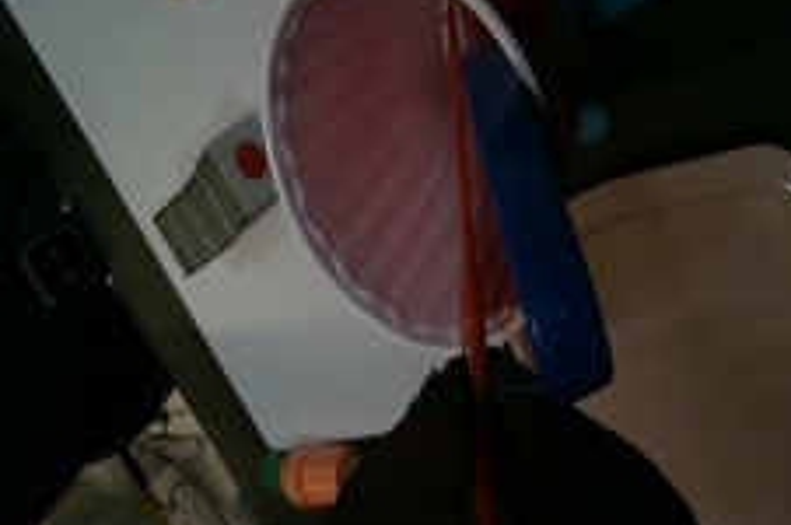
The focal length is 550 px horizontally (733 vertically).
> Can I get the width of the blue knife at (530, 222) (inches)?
0.6
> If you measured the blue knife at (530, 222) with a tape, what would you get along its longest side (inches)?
3.0
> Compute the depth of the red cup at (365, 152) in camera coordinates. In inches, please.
8.5
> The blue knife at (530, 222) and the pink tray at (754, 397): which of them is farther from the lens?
pink tray
